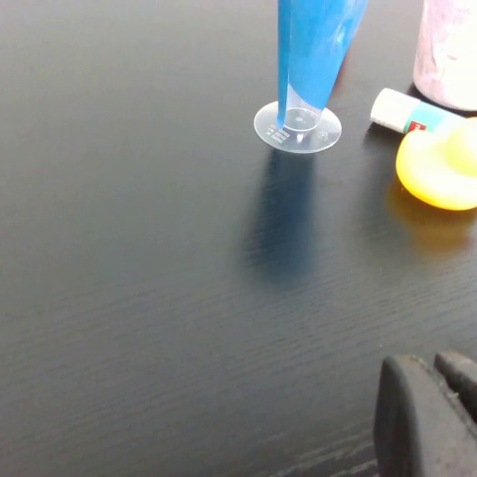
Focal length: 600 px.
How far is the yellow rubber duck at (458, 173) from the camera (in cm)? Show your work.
Actual size ≈ 3.9 cm
Endpoints: (449, 132), (466, 209)
Size in the image = √((466 − 449)² + (209 − 132)²) = 79 px
Depth = focal length × actual size / size in the image = 600 × 3.9 / 79 = 29.6 cm
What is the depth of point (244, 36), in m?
0.447
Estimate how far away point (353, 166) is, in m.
0.340
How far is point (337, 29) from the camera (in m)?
0.294
